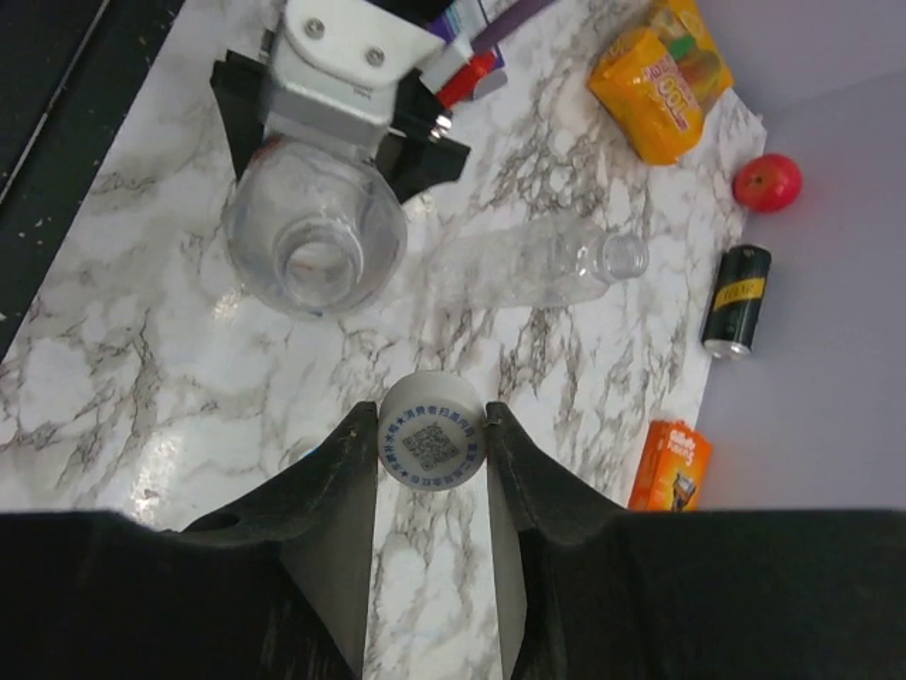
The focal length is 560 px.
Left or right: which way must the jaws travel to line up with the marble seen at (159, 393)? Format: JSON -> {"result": "left"}
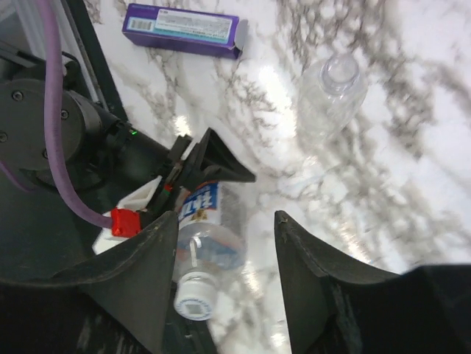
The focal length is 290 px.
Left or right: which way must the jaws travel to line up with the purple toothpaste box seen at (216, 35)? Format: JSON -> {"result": "left"}
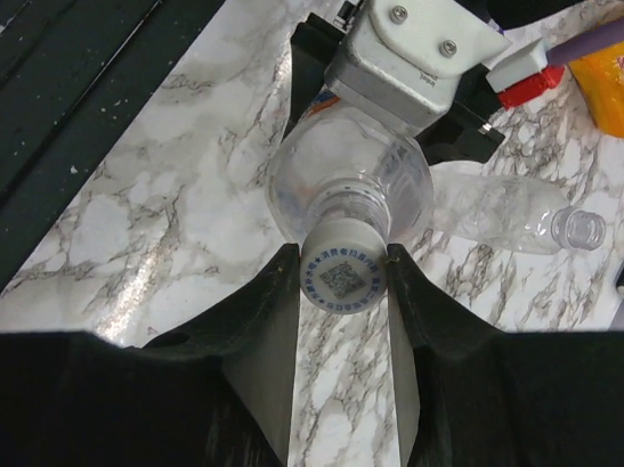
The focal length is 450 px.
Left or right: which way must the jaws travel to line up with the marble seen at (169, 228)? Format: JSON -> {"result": "left"}
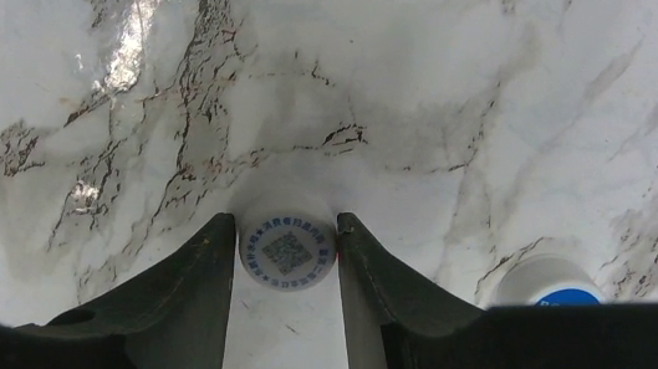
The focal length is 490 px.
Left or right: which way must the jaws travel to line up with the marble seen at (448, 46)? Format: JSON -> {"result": "right"}
